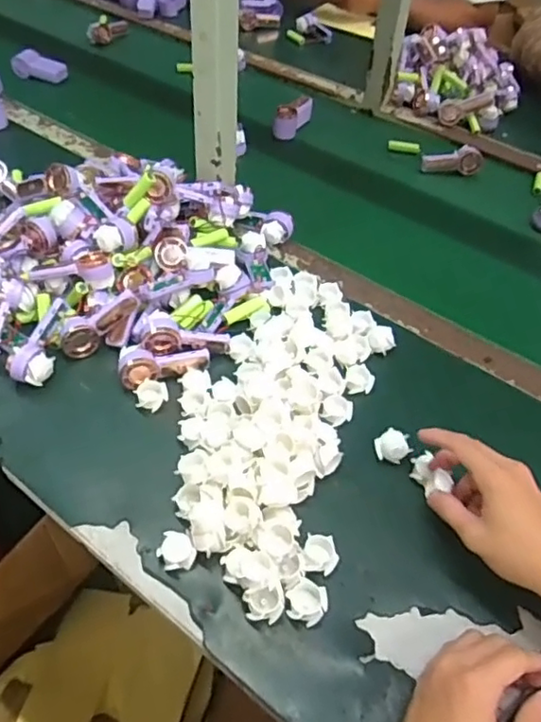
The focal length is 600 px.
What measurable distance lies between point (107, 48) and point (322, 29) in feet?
1.488

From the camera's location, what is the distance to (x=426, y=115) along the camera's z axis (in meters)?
1.022

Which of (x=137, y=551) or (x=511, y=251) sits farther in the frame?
(x=511, y=251)

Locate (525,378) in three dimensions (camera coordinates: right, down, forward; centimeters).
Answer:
(27.8, 1.8, 66.1)

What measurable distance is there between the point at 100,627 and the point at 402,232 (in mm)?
834

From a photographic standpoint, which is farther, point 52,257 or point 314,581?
point 52,257

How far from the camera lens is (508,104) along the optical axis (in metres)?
1.037

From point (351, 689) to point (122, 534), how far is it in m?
0.221

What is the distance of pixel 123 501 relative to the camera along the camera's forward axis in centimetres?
54.8

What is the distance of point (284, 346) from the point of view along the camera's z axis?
0.638 meters

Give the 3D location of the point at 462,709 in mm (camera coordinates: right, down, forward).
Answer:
(124, 223, 407)

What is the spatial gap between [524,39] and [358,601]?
109.5 cm

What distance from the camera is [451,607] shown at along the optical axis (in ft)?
1.689

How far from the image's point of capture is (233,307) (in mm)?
685

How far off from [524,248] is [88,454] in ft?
2.197

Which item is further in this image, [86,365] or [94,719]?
[94,719]

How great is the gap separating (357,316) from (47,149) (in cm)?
58.5

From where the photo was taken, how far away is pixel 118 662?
1.029 meters

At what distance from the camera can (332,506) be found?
55.7cm

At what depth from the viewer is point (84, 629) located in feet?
3.451

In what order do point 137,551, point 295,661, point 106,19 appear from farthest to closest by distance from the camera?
1. point 106,19
2. point 137,551
3. point 295,661

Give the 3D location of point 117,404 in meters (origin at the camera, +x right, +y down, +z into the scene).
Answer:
(-0.155, 0.043, 0.614)

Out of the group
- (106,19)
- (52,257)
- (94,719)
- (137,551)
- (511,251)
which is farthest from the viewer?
(106,19)
